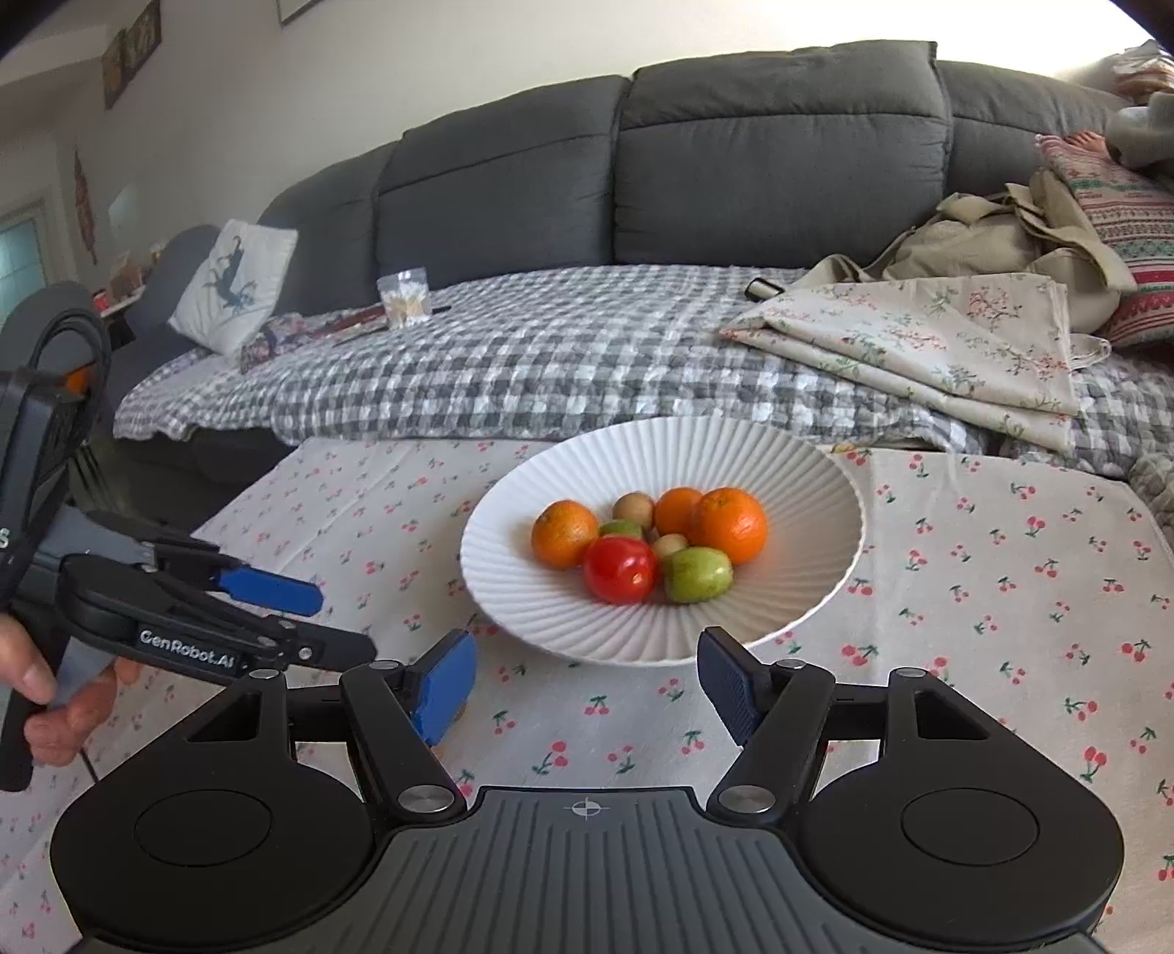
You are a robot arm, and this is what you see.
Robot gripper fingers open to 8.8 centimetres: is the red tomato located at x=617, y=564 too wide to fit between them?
No.
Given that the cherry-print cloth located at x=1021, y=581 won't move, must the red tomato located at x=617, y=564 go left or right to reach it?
Right.
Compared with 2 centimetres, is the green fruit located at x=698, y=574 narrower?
No.
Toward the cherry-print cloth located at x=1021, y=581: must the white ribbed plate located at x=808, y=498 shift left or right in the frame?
Right.
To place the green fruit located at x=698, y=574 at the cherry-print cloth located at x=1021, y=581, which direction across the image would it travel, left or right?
Right.
